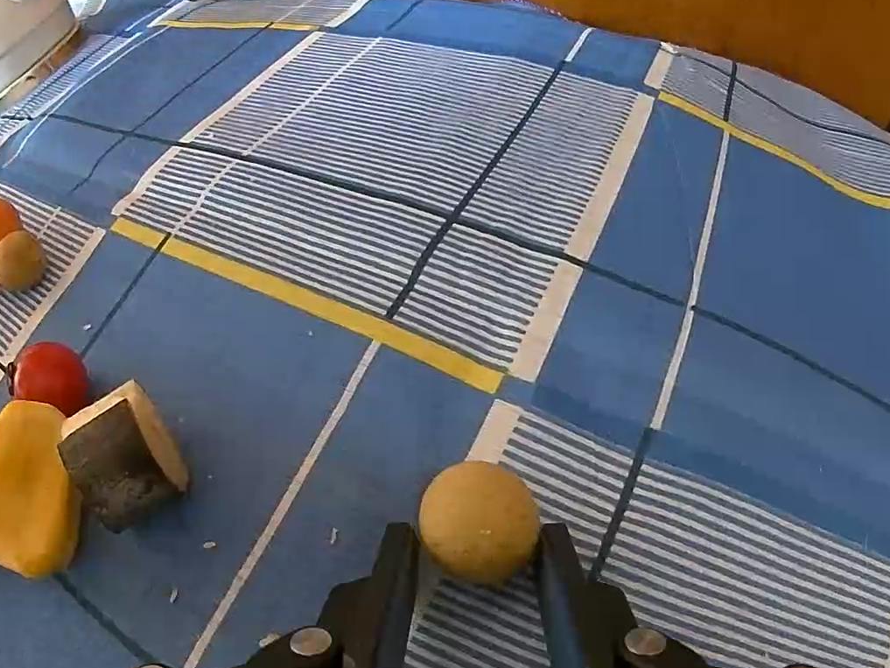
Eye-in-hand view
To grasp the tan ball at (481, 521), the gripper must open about 1.0 in.
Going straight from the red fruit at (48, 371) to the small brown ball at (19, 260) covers 2.8 in.
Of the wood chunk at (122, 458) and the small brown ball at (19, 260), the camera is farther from the small brown ball.
